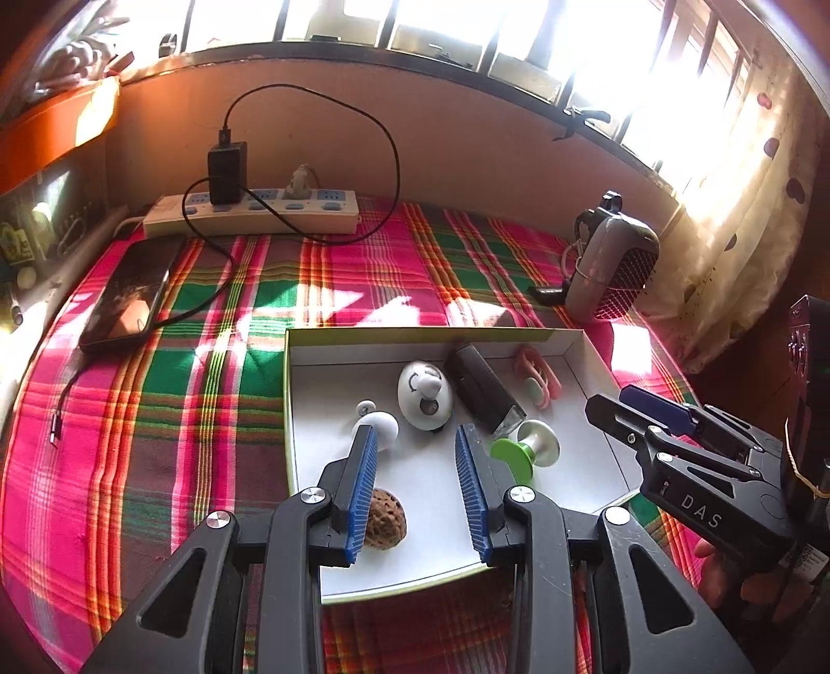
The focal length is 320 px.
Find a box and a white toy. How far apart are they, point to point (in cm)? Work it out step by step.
Box: pixel (335, 368), depth ≈ 20.7 cm
White toy: pixel (425, 394), depth ≈ 18.7 cm
Difference across the image ≈ 6.0 cm
Depth difference = 20.7 - 18.7 = 2.0 cm
Distance = sqrt(difference across the image^2 + depth difference^2) = sqrt(6.0^2 + 2.0^2) = 6.3 cm
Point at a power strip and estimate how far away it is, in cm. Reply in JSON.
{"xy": [330, 211], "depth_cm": 30.8}
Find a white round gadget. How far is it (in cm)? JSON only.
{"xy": [384, 424], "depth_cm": 16.6}
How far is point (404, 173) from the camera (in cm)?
40.3
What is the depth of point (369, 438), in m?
0.11
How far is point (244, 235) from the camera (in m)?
0.29
